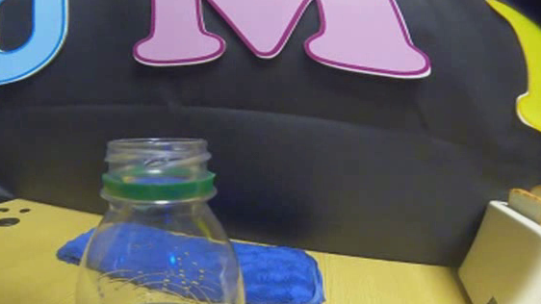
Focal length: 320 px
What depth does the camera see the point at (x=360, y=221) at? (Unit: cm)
The depth is 45.5 cm.
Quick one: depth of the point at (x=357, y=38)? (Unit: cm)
Its depth is about 39.4 cm.
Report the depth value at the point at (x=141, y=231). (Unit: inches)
The camera is 3.3 in from the point at (x=141, y=231).
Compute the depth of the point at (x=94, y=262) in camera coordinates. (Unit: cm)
Depth: 8.2 cm.
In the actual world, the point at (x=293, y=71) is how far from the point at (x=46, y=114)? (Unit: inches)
Roughly 15.9 in.
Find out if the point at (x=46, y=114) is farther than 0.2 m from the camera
yes
